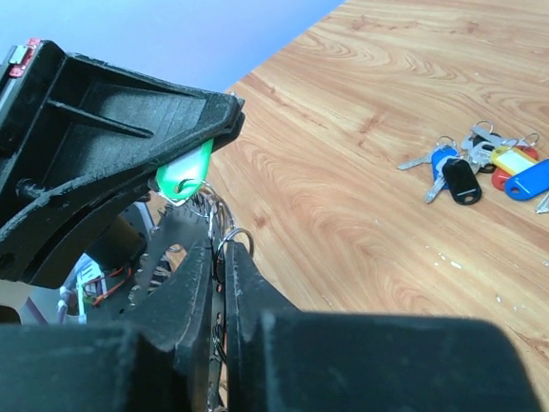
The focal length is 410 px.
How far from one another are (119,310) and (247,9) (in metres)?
0.556

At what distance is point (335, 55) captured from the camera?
2.062 ft

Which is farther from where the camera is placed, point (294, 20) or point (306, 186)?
point (294, 20)

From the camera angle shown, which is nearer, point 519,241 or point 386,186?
point 519,241

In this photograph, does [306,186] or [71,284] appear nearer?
[306,186]

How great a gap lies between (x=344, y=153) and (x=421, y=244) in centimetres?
15.3

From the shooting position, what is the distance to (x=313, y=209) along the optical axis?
1.416 feet

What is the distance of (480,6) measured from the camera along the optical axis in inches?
21.54

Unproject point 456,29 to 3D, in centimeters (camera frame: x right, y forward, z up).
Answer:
(22.4, 53.9, 22.1)

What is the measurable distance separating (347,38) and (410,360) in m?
0.680

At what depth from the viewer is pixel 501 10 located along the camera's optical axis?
0.520 m

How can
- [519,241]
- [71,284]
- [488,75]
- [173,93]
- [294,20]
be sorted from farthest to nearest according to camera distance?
[294,20] > [71,284] > [488,75] > [519,241] > [173,93]

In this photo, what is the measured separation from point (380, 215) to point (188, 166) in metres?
0.266

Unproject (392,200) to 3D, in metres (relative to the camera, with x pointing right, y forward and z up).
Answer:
(0.108, 0.397, 0.005)

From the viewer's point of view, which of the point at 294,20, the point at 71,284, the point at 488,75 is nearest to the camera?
the point at 488,75

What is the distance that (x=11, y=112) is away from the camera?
0.150 meters

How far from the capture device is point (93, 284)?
501mm

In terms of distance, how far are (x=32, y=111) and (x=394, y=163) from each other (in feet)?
1.141

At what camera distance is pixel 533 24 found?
47.9cm

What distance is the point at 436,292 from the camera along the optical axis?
0.322 m

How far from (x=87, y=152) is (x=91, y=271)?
1.334ft

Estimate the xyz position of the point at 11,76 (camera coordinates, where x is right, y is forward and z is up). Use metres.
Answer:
(-0.109, 0.155, 0.054)

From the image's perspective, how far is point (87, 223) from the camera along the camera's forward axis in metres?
0.172
